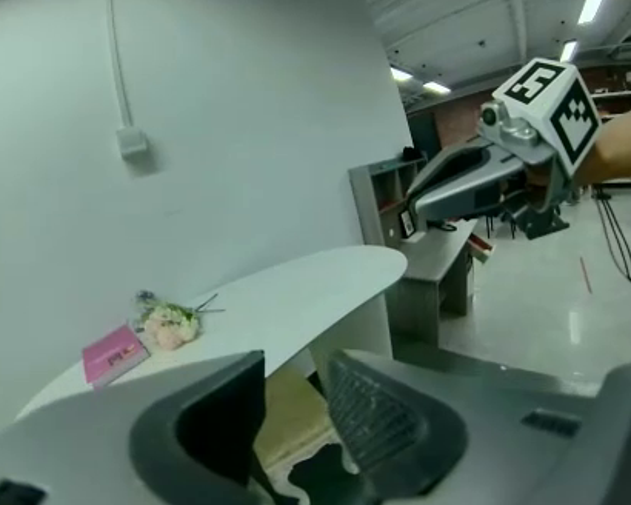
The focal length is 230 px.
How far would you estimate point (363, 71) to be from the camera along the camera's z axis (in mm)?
1360

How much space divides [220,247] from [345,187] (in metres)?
0.75

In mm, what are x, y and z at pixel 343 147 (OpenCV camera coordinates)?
(165, -590, 1225)

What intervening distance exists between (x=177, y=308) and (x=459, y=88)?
23.975ft

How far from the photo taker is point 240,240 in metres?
0.86

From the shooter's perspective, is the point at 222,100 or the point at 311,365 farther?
the point at 311,365

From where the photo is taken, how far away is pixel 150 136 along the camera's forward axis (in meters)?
0.61

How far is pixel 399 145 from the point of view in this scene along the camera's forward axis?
5.437 ft

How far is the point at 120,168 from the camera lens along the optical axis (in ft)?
1.84

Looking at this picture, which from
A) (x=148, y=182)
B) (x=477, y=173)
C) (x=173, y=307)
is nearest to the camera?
(x=477, y=173)

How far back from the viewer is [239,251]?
2.801ft

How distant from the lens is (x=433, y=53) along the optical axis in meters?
2.88

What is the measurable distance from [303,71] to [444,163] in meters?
1.16

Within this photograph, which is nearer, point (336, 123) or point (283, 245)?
point (283, 245)

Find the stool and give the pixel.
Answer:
(297, 418)

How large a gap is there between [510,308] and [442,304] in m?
0.59

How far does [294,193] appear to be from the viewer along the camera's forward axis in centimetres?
101.4

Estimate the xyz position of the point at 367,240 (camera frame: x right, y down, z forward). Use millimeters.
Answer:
(306, -67, 1363)
